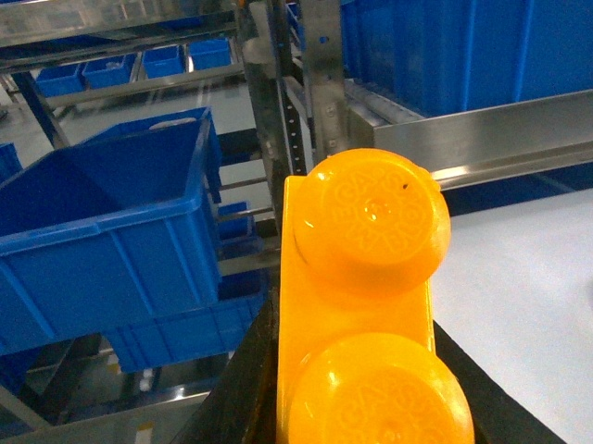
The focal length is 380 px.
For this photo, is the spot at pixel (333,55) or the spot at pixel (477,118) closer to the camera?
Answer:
spot at pixel (477,118)
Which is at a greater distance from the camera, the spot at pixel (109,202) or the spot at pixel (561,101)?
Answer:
spot at pixel (109,202)
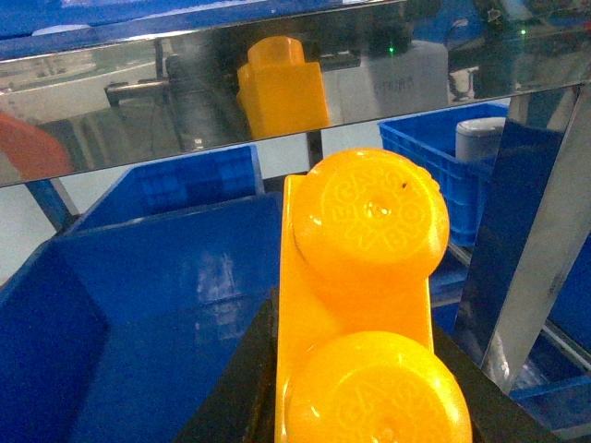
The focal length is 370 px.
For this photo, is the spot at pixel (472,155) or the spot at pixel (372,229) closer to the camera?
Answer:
spot at pixel (372,229)
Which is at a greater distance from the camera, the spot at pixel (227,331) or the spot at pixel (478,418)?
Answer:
spot at pixel (227,331)
